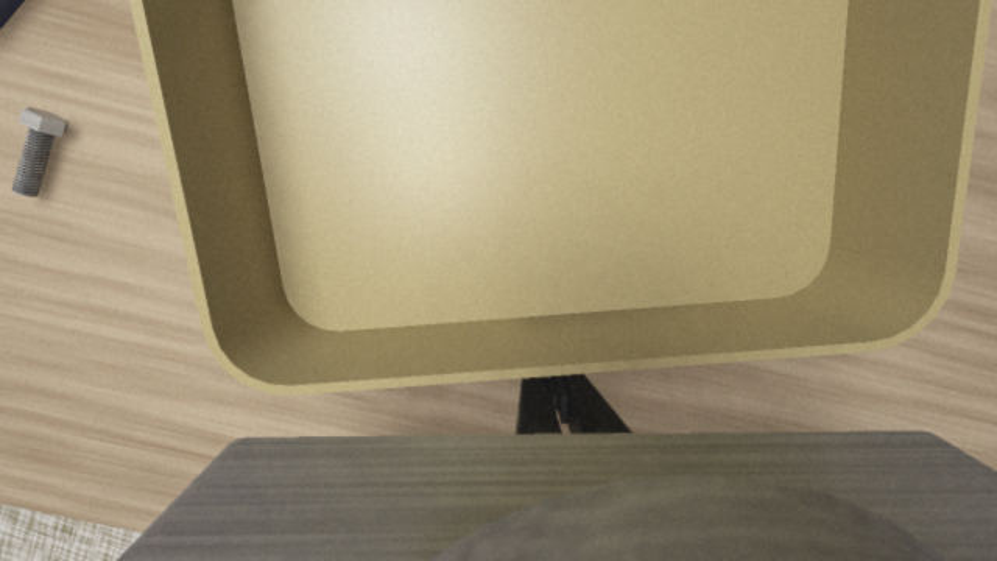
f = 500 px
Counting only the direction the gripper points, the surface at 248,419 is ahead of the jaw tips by seven millimetres.
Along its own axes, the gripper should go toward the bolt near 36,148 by one hundred forty-seven millimetres left and sixty-eight millimetres up.
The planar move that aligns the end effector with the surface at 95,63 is one hundred thirty-one millimetres left and ninety-two millimetres up.
